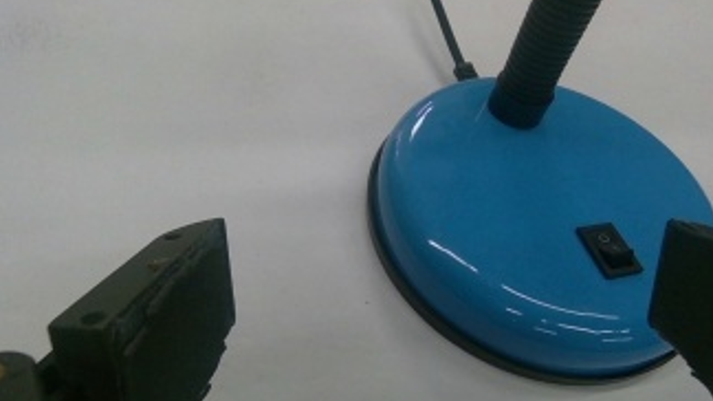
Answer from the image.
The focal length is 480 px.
How far back from the lens is the black rocker switch @ 610,250 in centimeters? Tell me briefly.
The black rocker switch @ 610,250 is at a depth of 16.0 centimetres.

Next: overall length of the black rocker switch @ 610,250. In centimeters, please. Tell me briefly.
Lengthwise, the black rocker switch @ 610,250 comes in at around 1.9 centimetres.

